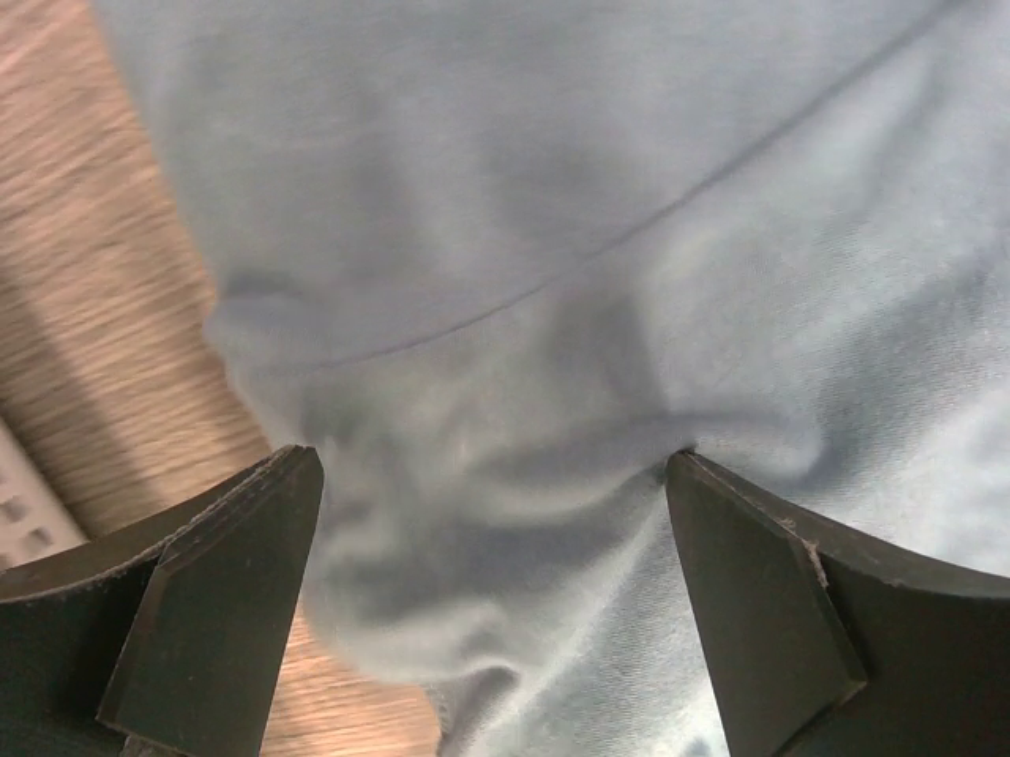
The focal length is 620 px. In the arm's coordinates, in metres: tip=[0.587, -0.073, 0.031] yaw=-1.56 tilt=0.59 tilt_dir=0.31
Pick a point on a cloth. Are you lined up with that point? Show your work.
Cloth: at (534, 248)
Going straight down, the gripper lands at: (500, 440)
Offset right in the image ≈ 0.008 m
Offset up in the image ≈ 0.049 m
Image right, in the arm's axes = (cos(yaw), sin(yaw)) = (cos(-1.56), sin(-1.56)) = (0.011, -1.000)
Image up, in the arm's axes = (-sin(yaw), cos(yaw)) = (1.000, 0.011)
Move = offset right × image right + offset up × image up = 0.008 × (0.011, -1.000) + 0.049 × (1.000, 0.011) = (0.049, -0.007) m
New position = tip + move = (0.587, -0.073) + (0.049, -0.007) = (0.636, -0.080) m
Length of the move = √(0.049² + (-0.007)²) = 0.049 m
Lined up (within 0.02 m)? 0.049 ≥ 0.02, so no
